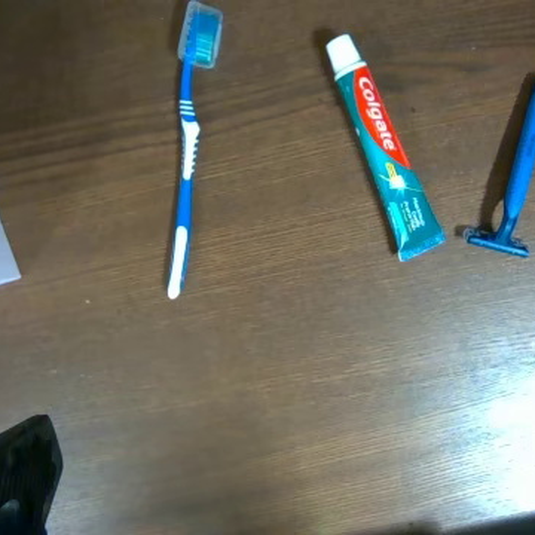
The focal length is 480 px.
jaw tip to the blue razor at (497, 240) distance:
26.2 cm
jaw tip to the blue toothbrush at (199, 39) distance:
28.5 cm
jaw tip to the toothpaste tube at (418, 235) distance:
24.2 cm
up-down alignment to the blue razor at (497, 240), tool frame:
down by 4.4 cm
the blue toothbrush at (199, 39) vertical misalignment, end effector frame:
up by 7.6 cm
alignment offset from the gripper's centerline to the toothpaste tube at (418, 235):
right by 8.2 cm and down by 4.2 cm
